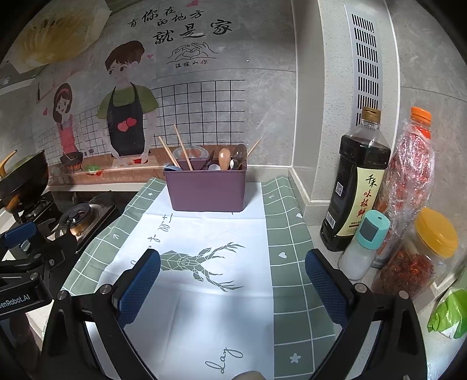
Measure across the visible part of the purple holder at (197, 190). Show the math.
True span ≈ 18.0 cm
Edge pixels: (166, 184), (245, 186)
Span in the image = sqrt((245 - 166)^2 + (186 - 184)^2) = 79 px
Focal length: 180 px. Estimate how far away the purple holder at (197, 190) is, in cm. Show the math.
Distance = focal length * true span / span in the image = 180 * 18.0 / 79 = 41.0 cm
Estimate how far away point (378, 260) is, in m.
0.237
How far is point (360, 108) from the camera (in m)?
0.245
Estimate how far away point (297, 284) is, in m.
0.244
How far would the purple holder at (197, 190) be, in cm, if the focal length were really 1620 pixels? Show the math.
Distance = focal length * true span / span in the image = 1620 * 18.0 / 79 = 369.1 cm
